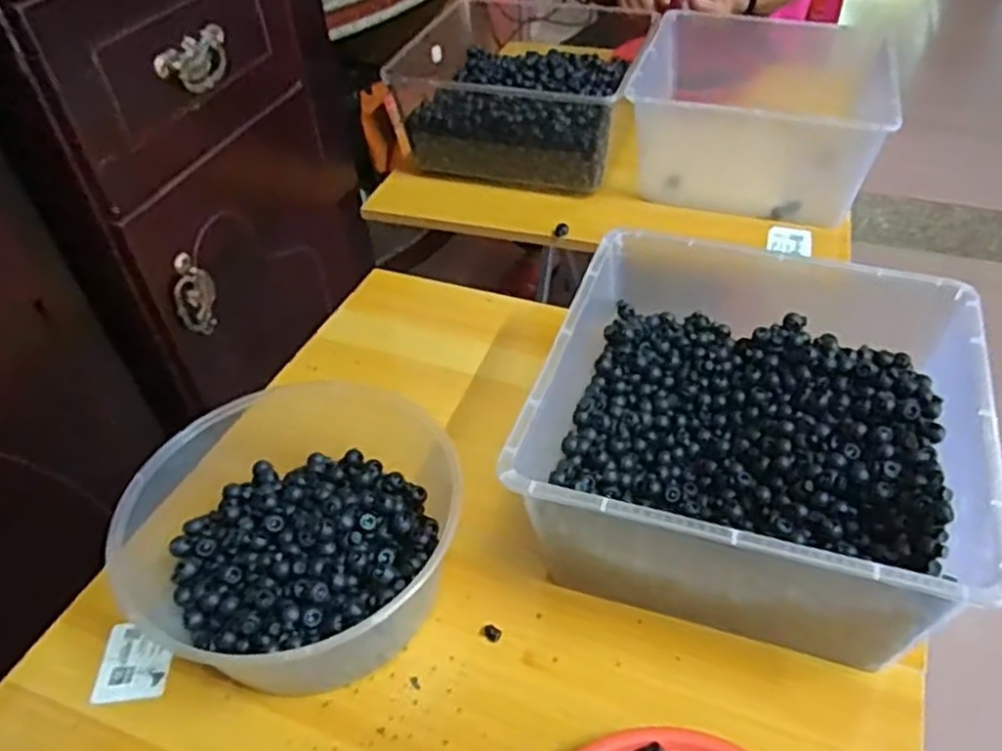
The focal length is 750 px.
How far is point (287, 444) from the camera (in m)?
0.504
